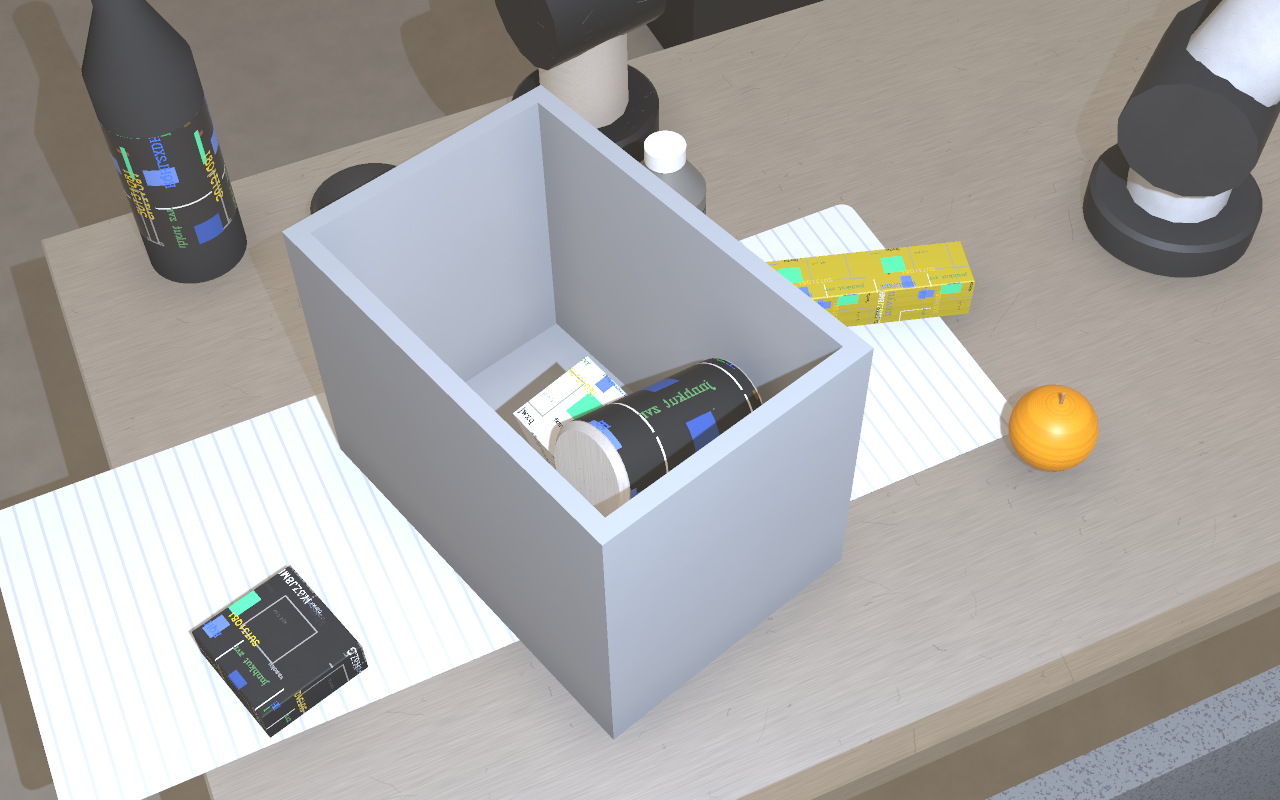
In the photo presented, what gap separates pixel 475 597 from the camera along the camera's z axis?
1063mm

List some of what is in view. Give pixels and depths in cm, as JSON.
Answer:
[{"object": "can", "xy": [651, 431], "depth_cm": 93.3}]

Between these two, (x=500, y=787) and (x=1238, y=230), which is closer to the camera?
(x=500, y=787)

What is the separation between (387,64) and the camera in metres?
2.53

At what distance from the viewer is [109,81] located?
109.1 cm

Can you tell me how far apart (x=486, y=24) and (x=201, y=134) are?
1.50 meters

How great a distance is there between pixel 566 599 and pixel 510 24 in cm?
51.8

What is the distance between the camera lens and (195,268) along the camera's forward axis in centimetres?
123.0

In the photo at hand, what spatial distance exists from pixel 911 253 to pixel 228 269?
525mm

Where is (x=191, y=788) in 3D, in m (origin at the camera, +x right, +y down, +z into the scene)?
(-0.497, 0.430, 1.778)

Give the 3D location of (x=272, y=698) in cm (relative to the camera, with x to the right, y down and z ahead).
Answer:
(-22.6, 18.4, 98.7)

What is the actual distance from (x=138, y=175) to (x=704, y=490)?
0.53m

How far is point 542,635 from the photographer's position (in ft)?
3.27

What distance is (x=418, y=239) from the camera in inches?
40.89

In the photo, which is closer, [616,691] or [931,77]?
[616,691]

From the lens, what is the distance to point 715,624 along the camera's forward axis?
99.5 cm

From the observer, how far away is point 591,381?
3.299 feet

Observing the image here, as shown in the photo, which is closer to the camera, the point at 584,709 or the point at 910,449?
the point at 584,709
